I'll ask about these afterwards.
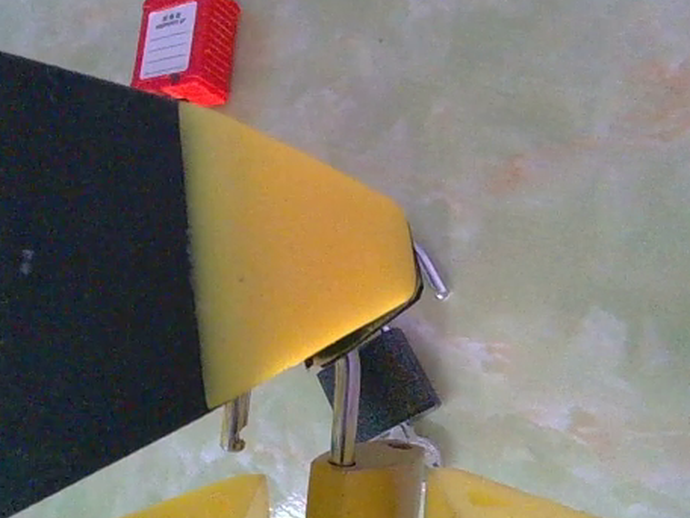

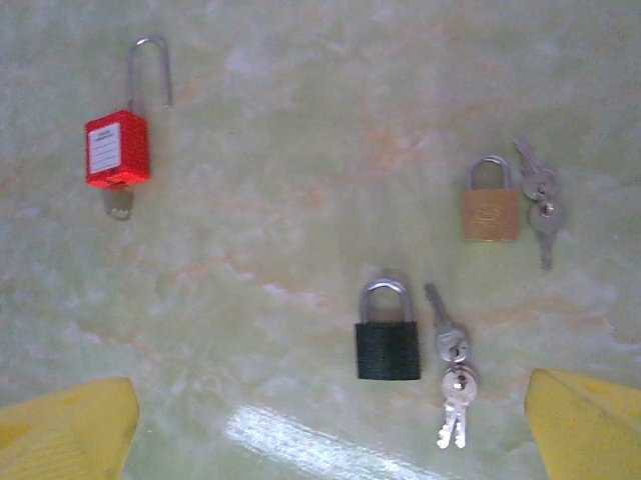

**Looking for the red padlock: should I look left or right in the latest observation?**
left

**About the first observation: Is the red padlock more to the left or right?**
left

